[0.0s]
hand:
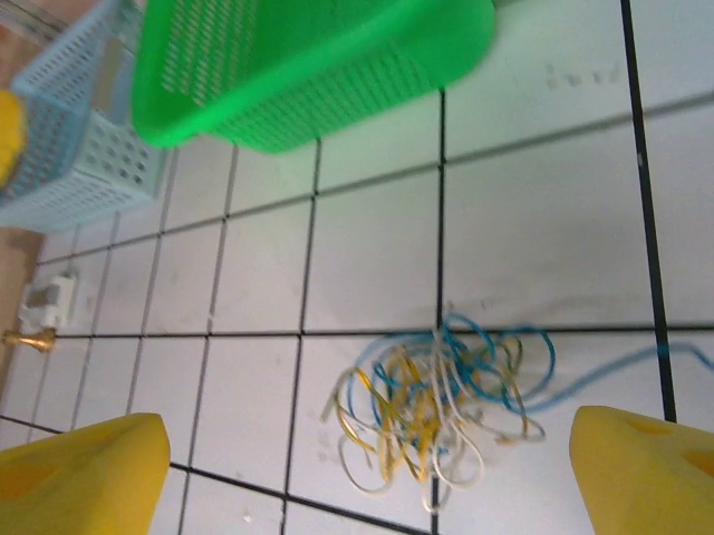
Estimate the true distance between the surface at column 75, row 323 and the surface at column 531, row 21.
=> 20.7 inches
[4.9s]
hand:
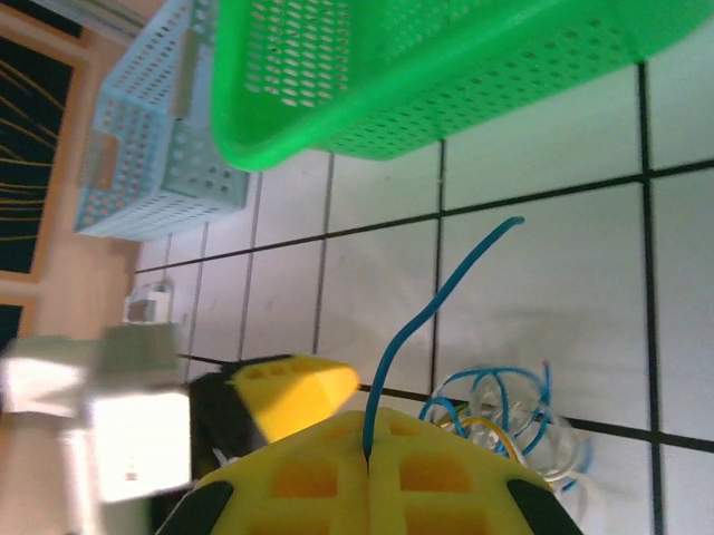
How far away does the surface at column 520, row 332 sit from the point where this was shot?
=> 7.9 inches
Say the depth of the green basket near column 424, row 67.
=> 5.4 inches
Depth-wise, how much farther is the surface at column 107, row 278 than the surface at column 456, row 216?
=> 16.2 inches
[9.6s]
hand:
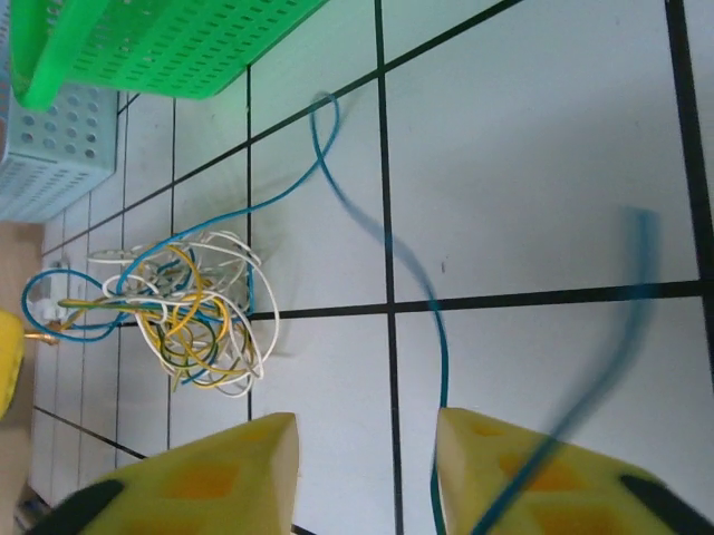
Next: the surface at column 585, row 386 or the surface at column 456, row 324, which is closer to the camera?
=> The surface at column 585, row 386
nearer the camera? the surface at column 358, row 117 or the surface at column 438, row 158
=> The surface at column 438, row 158
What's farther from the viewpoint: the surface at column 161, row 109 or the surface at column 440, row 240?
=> The surface at column 161, row 109
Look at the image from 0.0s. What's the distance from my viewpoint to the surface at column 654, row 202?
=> 7.6 inches
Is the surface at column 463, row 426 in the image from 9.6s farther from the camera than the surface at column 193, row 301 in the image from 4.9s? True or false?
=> False
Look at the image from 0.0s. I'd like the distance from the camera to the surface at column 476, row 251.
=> 9.3 inches
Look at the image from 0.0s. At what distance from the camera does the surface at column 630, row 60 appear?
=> 8.4 inches
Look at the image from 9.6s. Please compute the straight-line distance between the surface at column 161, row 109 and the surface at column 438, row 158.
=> 10.7 inches
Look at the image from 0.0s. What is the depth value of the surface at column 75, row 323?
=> 19.5 inches
